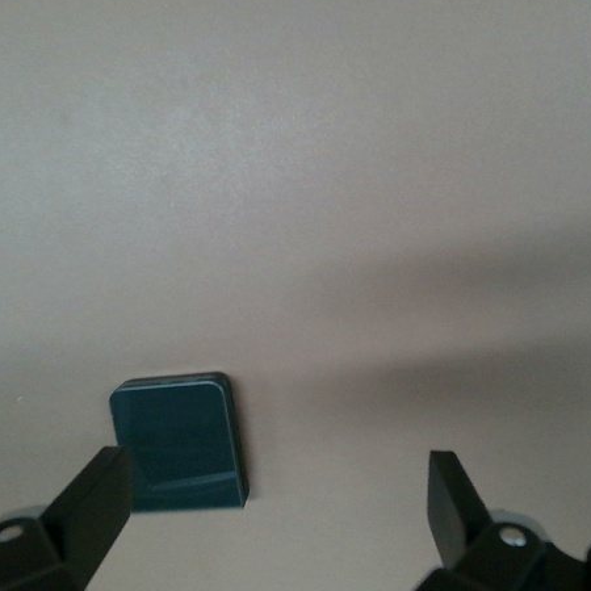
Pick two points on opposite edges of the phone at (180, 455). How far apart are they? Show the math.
Real size ≈ 8.6 cm
Endpoints: (168, 375), (189, 510)
Apparent size = √((189 - 168)² + (510 - 375)²) = 137 px
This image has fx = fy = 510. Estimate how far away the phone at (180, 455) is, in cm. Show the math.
Depth = focal length · real size / apparent size = 510 · 8.6 / 137 = 32.0 cm
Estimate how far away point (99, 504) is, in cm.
12.9
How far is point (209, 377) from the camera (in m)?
0.301
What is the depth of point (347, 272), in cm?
29.3
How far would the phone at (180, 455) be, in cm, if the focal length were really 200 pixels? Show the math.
Depth = focal length · real size / apparent size = 200 · 8.6 / 137 = 12.6 cm
